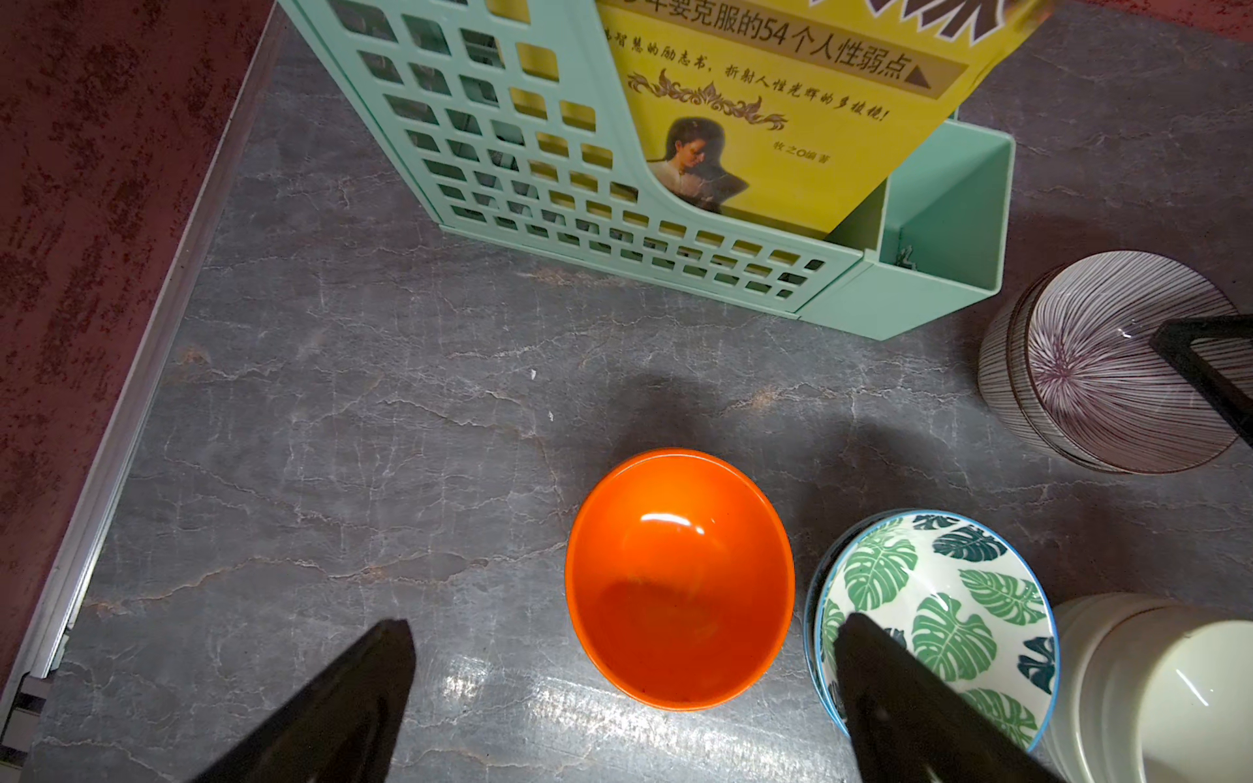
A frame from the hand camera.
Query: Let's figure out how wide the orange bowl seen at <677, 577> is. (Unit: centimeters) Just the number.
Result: 11.1
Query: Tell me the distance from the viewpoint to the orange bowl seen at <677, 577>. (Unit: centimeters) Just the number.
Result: 25.4
